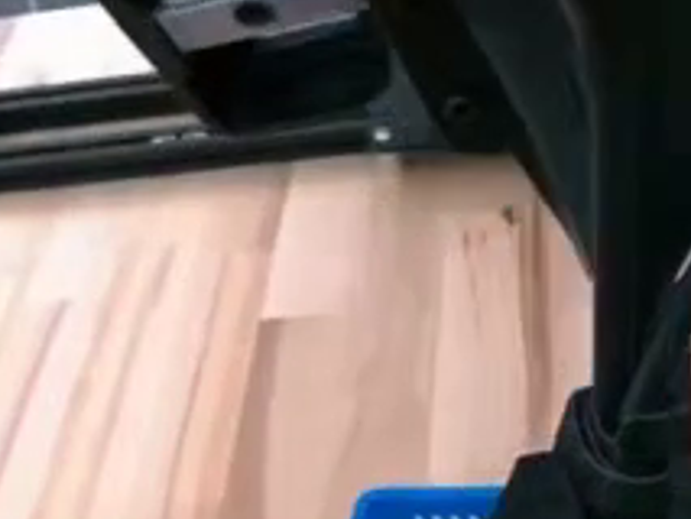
Query: What depth would a depth sensor at the camera report for pixel <254, 248>?
Result: The camera is 585 mm from pixel <254, 248>.
Query: Pixel <303, 283>: less than 300 mm from camera? (Y/N)
Result: N
Query: Tell me how far into the scene pixel <433, 413> sits, measured from the camera.
Result: 478 mm or so.
Query: Camera-to-pixel <601, 497> range?
Result: Around 91 mm.
Query: Do you think pixel <264, 108> or pixel <43, 248> is closer to the camera?
Result: Pixel <264, 108> is nearer.
